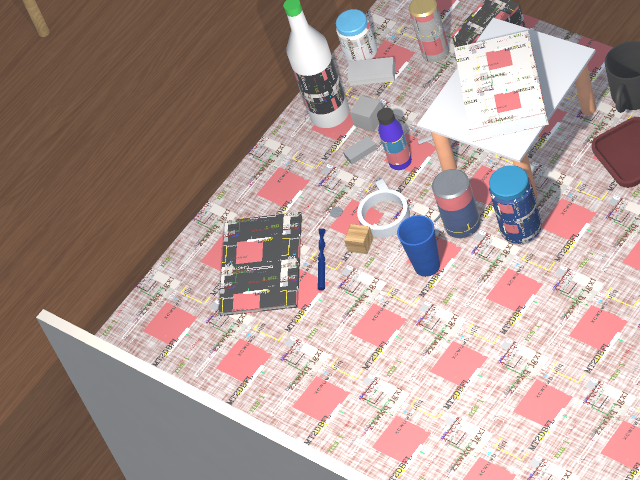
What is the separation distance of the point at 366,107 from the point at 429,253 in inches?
15.56

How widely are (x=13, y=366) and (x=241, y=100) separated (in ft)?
2.786

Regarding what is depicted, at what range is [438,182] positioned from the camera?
13.416 ft

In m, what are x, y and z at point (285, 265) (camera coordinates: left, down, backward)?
(0.062, 0.046, -4.200)

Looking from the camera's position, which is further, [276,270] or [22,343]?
[22,343]

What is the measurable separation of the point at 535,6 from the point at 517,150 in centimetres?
149.5

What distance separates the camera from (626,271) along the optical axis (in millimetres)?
4034

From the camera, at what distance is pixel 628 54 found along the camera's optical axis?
4.258m

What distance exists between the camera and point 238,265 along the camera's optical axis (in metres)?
4.225

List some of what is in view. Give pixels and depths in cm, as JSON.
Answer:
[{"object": "block", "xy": [358, 239], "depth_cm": 416.4}, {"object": "can", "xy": [456, 203], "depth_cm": 407.8}]

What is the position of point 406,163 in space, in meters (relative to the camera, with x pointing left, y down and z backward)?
(-0.158, -0.139, -4.279)

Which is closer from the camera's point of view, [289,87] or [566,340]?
[566,340]

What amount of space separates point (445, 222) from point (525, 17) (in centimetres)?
52.5

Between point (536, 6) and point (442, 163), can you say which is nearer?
point (442, 163)

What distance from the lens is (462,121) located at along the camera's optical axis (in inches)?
162.62

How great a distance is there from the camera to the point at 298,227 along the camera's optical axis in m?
4.246

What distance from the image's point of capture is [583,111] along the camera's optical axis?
13.983 ft

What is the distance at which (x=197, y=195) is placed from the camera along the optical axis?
5381mm
